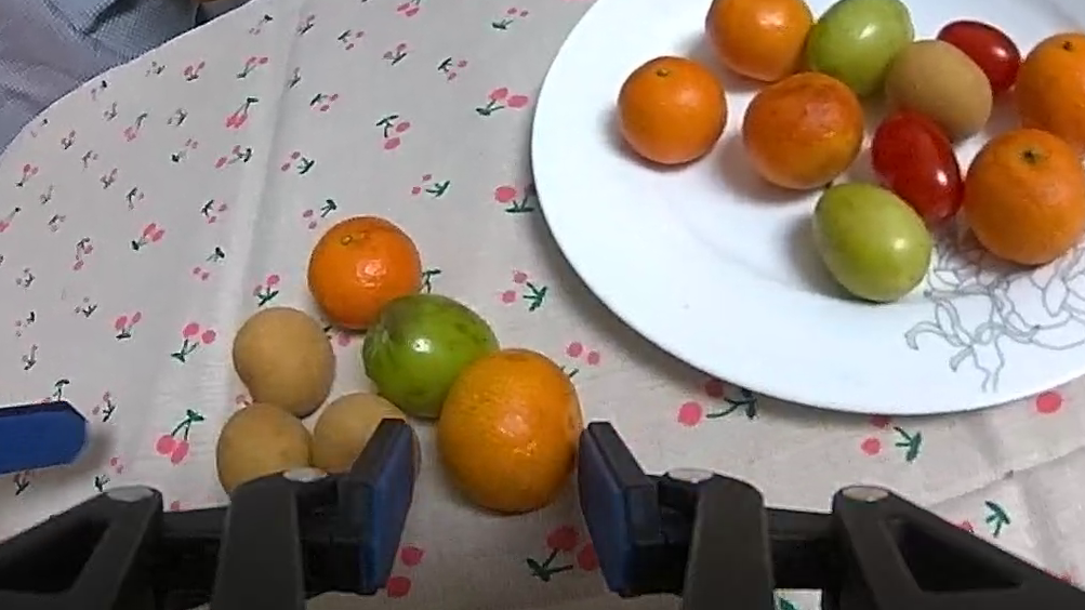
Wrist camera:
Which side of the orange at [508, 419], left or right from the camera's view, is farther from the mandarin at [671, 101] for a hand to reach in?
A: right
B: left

B

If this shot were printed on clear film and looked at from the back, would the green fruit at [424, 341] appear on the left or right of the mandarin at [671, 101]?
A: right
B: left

A

